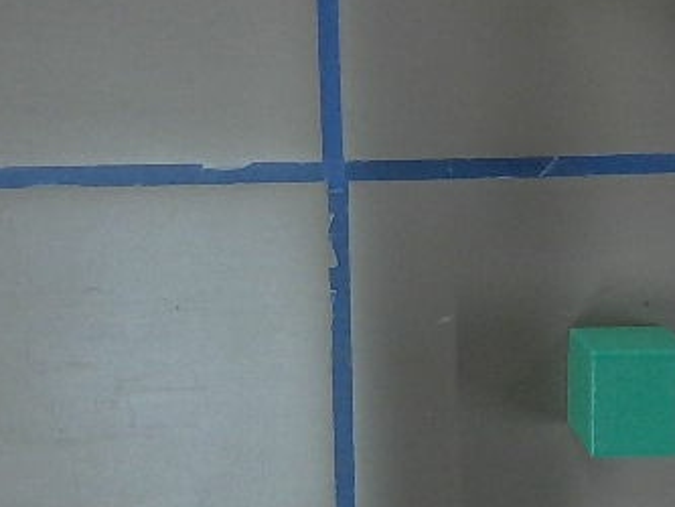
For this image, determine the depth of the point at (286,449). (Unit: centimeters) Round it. Roughly 47 centimeters.
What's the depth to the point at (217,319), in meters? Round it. Roughly 0.46 meters.
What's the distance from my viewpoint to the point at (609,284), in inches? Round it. Roughly 18 inches.
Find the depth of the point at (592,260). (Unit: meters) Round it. Roughly 0.45 meters.
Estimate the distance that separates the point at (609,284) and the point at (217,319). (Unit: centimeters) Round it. Roughly 19 centimeters.
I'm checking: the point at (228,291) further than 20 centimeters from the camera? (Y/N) Y.
